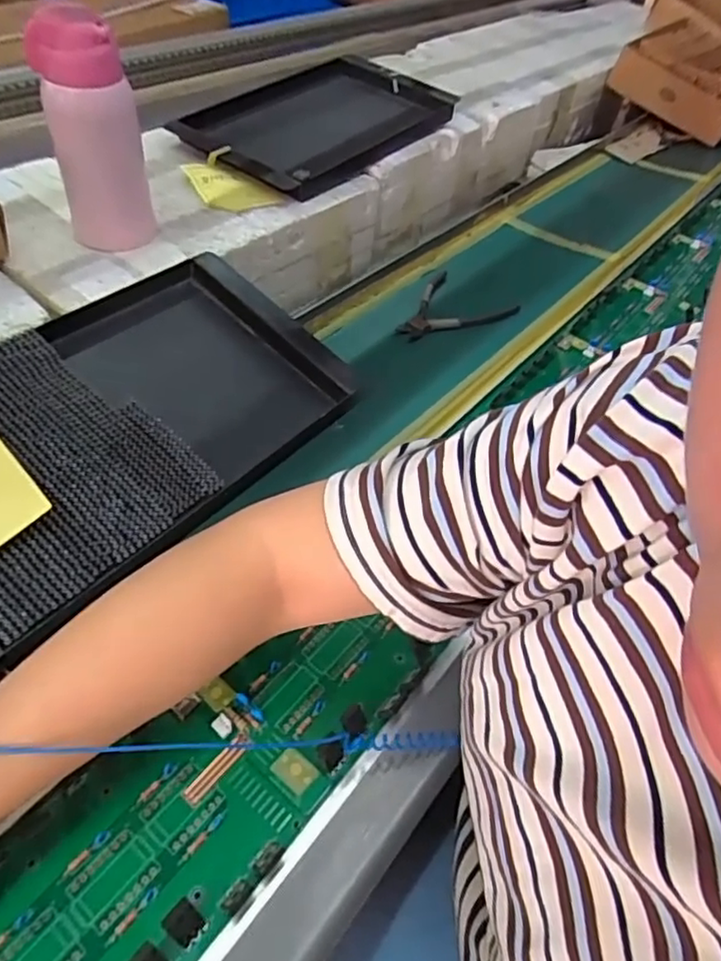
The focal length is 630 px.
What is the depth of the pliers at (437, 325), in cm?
72.7
